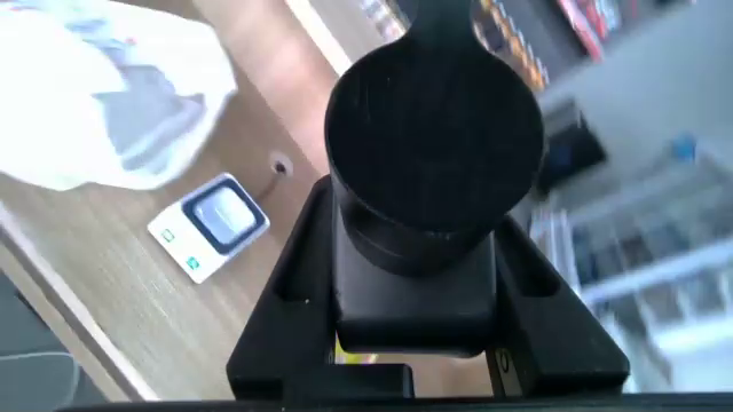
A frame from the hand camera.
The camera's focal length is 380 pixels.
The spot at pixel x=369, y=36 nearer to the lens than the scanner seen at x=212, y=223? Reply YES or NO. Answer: NO.
